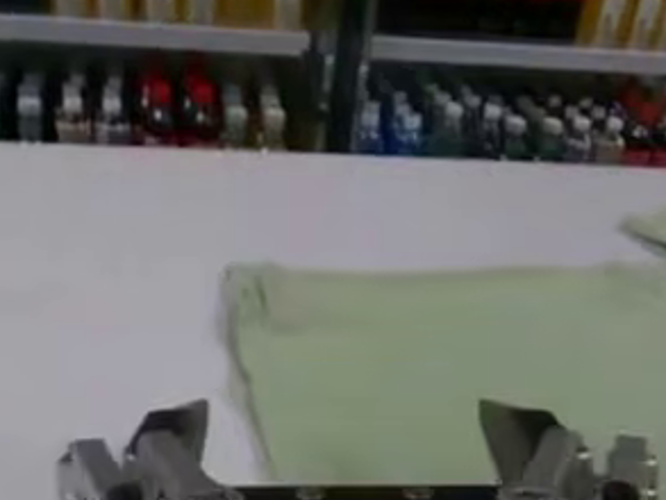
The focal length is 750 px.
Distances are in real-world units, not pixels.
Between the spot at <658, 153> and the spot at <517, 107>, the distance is 11.8 inches.
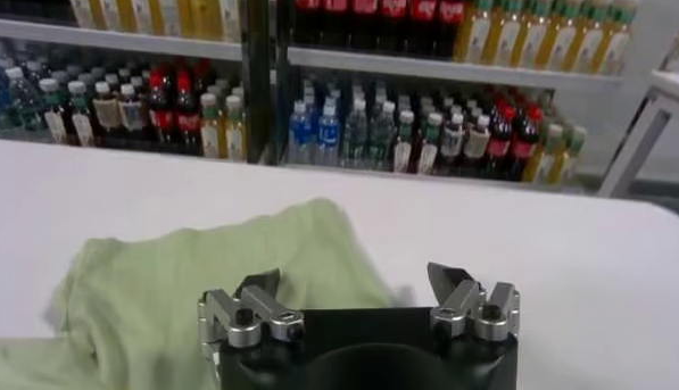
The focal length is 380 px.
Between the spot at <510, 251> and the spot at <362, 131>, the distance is 32.2 inches.
